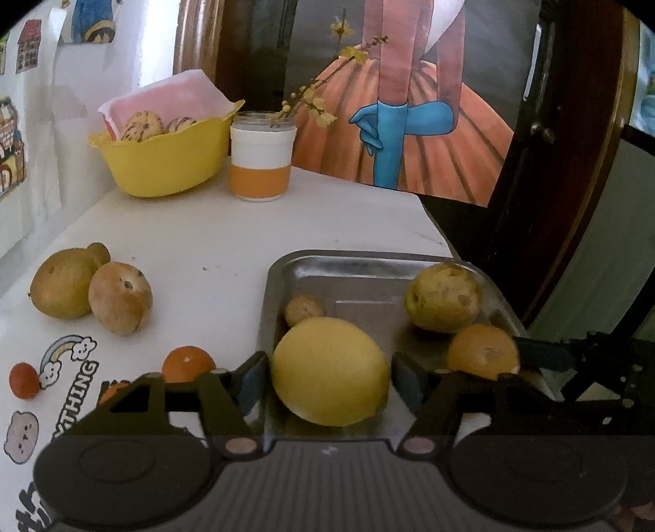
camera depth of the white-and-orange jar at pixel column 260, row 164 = 34.0 centimetres
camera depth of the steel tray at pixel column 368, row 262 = 27.2 centimetres
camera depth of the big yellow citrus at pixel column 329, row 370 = 12.5 centimetres
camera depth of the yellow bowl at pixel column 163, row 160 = 29.0 centimetres
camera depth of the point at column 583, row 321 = 53.7 centimetres
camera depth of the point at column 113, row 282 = 16.2 centimetres
